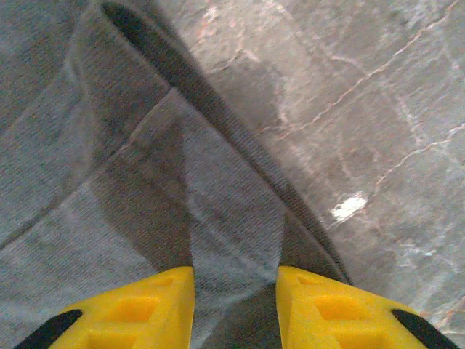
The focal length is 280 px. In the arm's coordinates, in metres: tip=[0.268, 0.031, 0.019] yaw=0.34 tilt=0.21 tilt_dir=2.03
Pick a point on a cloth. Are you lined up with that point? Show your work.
Cloth: pixel (136, 177)
Where the gripper would land: (236, 274)
Offset right in the image ≈ -0.032 m
Offset up in the image ≈ 0.033 m
Image right, in the arm's axes = (cos(yaw), sin(yaw)) = (cos(0.34), sin(0.34)) = (0.943, 0.333)
Image up, in the arm's axes = (-sin(yaw), cos(yaw)) = (-0.333, 0.943)
Move = offset right × image right + offset up × image up = -0.032 × (0.943, 0.333) + 0.033 × (-0.333, 0.943) = (-0.041, 0.020) m
New position = tip + move = (0.268, 0.031) + (-0.041, 0.020) = (0.227, 0.051) m
Distance to move = √((-0.041)² + 0.020²) = 0.046 m
Lined up (within 0.02 m)? 0.046 ≥ 0.02, so no
